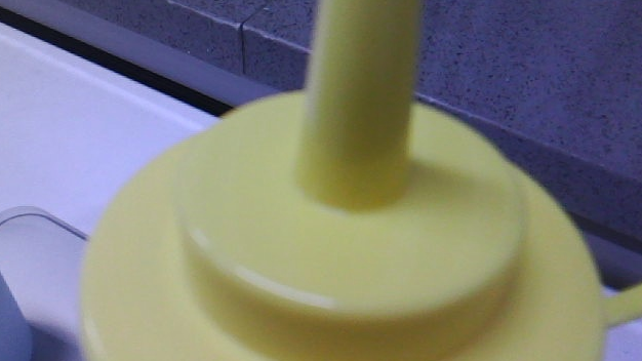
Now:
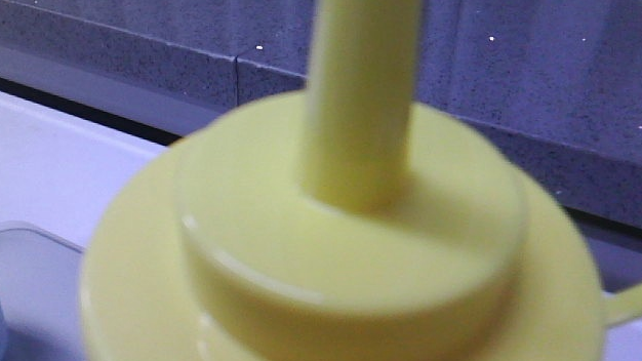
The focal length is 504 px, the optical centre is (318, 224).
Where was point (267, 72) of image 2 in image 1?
[274, 43]
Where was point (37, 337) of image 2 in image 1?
[55, 337]
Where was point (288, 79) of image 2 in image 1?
[296, 54]
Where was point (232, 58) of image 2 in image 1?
[237, 26]
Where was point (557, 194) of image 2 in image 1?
[560, 198]
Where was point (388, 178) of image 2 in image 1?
moved
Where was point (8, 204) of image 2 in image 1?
[17, 167]
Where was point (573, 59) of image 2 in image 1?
[605, 29]
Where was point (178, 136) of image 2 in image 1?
[184, 88]
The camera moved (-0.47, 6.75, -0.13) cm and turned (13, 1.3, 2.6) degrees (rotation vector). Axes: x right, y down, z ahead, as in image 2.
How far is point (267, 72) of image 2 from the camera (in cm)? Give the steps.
Match in image 1: (274, 43)
Lens distortion: small
Corrected for the turn = (274, 43) rotated by (-13, -1.3, -2.6) degrees = (260, 166)
Shift in y = 166 - 72 = 94 px
Pixels from centre = 166 - 224 = -58 px
Depth = (focal length × move down - pixels from centre × move ahead) / shift = (504 × 6.75 - (-58) × (-0.13)) / 94 = (3402 - 7.54) / 94 = 3394.46 / 94 = 36.1 cm
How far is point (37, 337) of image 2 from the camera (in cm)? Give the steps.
Match in image 1: (55, 337)
Lens distortion: small
Corrected for the turn = (55, 337) rotated by (-13, -1.3, -2.6) degrees = (25, 482)
Shift in y = 482 - 337 = 145 px
Pixels from centre = 482 - 224 = 258 px
Depth = (focal length × move down - pixels from centre × move ahead) / shift = (504 × 6.75 - 258 × (-0.13)) / 145 = (3402 - (-33.54)) / 145 = 3435.54 / 145 = 23.7 cm
